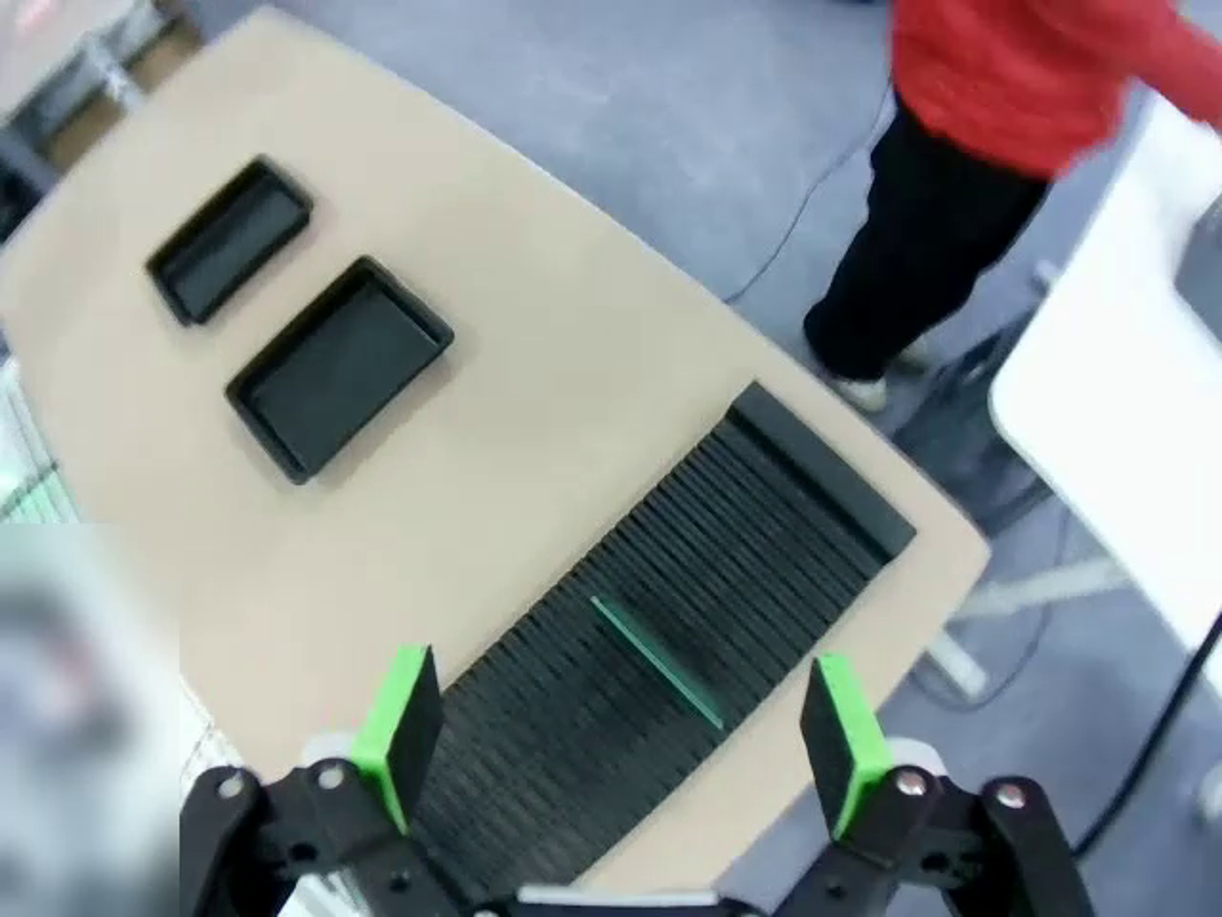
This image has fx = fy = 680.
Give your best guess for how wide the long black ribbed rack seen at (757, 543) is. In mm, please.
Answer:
175 mm
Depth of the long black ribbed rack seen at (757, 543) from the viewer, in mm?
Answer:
526 mm
